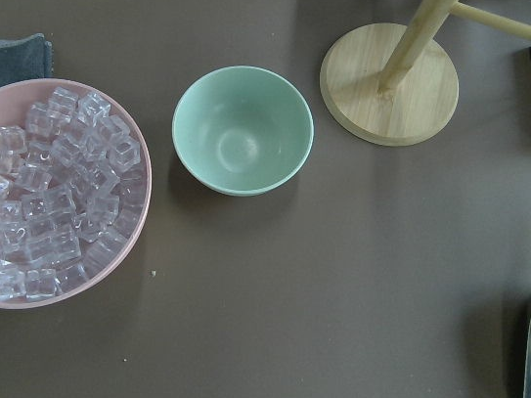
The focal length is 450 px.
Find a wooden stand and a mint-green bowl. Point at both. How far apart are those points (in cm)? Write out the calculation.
Wooden stand: pixel (388, 79), depth ≈ 47.9 cm
Mint-green bowl: pixel (243, 123), depth ≈ 47.8 cm
Gap across the image ≈ 16.1 cm
Depth gap = 47.9 - 47.8 = 0.1 cm
Straight-line distance = √(gap across the image² + depth gap²) = √(16.1² + 0.1²) = 16.1 cm
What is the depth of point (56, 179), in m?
0.434
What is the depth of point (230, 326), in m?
0.426
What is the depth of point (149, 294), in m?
0.437
